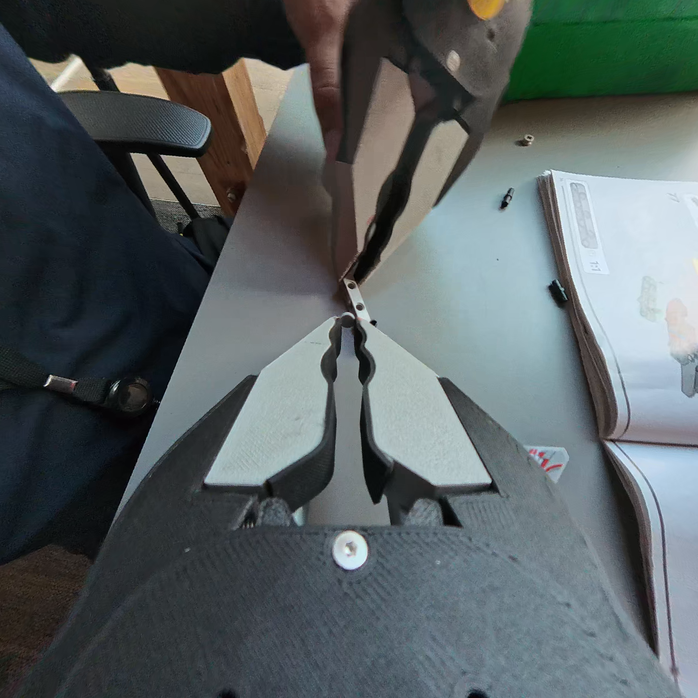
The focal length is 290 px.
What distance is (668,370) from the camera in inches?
6.13

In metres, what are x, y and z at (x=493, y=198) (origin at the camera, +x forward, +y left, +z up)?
(0.221, -0.109, 0.114)

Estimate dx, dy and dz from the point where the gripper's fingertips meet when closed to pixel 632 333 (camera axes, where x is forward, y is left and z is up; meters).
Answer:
(0.014, -0.162, -0.005)

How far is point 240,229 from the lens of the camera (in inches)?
8.39

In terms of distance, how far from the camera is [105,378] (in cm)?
20.6

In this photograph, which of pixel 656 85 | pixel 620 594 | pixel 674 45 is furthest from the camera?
pixel 656 85

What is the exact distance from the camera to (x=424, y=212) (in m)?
0.173

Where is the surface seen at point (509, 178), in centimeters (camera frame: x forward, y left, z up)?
(22.8, -12.5, 13.3)

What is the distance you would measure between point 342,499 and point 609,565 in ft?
0.420

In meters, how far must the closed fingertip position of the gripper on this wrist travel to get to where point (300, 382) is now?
0.066

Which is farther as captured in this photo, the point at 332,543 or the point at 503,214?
the point at 503,214

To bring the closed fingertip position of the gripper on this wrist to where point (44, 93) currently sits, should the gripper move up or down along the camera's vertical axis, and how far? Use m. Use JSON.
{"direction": "up", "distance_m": 0.159}

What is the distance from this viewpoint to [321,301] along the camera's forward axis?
0.191m

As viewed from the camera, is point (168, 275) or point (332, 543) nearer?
point (332, 543)

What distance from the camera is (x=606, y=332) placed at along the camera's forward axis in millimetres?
167

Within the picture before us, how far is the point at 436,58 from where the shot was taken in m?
0.128

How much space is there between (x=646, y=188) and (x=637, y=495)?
22.4 cm

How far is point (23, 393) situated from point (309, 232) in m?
0.200

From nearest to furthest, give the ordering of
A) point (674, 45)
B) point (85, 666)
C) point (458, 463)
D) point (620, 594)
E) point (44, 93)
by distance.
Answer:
point (85, 666) < point (458, 463) < point (620, 594) < point (44, 93) < point (674, 45)

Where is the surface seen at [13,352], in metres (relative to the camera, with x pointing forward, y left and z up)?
(0.167, 0.191, -0.002)

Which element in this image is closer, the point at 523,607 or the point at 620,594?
the point at 523,607

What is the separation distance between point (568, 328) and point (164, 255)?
0.330 meters

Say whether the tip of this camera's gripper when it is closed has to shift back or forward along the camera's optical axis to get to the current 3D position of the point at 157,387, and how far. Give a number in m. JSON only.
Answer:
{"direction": "forward", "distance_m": 0.093}

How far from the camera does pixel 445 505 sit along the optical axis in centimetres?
6.1

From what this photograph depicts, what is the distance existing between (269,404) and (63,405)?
196 mm

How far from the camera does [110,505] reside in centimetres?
24.9

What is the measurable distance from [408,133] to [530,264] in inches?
4.72
